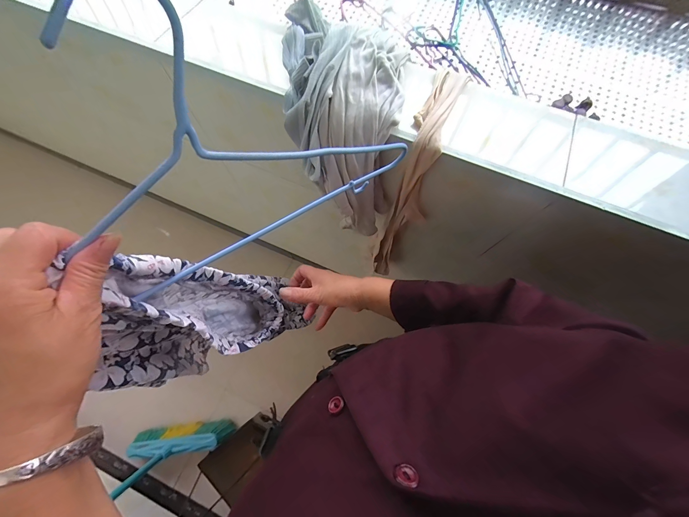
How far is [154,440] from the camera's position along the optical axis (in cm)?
97.3

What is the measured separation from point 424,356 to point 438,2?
2.674 feet

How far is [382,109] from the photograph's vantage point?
1.209 feet

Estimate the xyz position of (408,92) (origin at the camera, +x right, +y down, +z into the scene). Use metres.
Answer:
(0.141, -0.364, 0.648)

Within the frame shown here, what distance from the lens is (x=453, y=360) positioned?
8.84 inches

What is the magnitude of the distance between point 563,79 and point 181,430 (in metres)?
1.48

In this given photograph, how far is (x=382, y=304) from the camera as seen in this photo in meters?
0.41

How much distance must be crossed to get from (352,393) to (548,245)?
43.5 centimetres

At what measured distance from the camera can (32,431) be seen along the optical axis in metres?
0.16

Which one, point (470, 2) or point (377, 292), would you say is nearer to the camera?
point (377, 292)

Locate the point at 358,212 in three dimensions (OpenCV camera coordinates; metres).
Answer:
(0.025, -0.078, 0.507)

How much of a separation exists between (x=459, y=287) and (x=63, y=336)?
0.36 metres

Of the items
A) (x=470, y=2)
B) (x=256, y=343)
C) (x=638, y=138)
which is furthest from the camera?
(x=470, y=2)

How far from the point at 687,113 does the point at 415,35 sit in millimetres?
566

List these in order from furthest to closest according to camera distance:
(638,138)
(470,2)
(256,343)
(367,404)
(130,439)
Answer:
(130,439) > (470,2) > (638,138) > (256,343) > (367,404)

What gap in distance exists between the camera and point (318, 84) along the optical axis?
362 millimetres

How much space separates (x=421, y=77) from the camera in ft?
2.05

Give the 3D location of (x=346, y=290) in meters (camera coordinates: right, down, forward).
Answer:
(0.002, 0.045, 0.418)

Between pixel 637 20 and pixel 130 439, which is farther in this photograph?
pixel 130 439

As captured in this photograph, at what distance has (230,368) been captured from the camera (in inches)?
45.50

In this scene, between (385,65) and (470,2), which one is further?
(470,2)

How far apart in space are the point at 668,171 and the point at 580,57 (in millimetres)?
335

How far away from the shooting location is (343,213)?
0.50 metres
